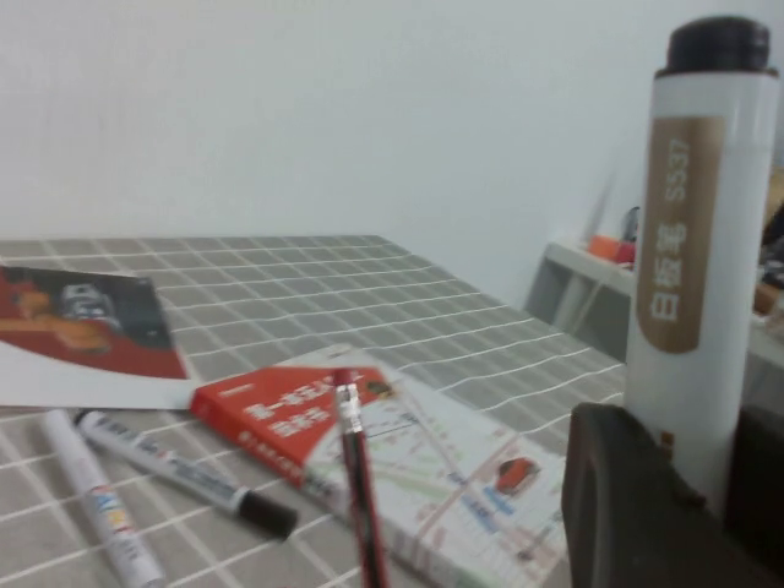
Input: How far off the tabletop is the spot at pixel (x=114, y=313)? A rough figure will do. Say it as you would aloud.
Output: Zero centimetres
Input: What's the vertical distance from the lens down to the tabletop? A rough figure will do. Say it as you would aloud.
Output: Twenty-seven centimetres
